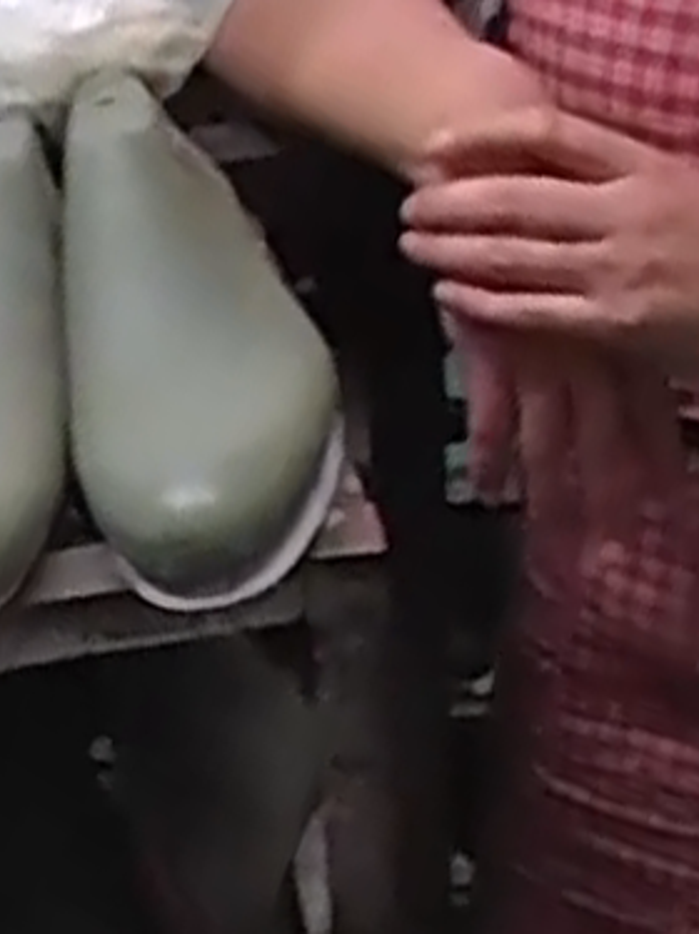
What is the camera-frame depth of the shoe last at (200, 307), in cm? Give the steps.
Edge pixels: (132, 75), (163, 607)
Actual span across the line of sight ≈ 18.8 cm
Span in the image = sqrt((163 - 132)^2 + (607 - 75)^2) = 533 px
Focal length ≈ 1780 px
Distance = focal length * actual span / span in the image = 1780 * 18.8 / 533 = 62.8 cm
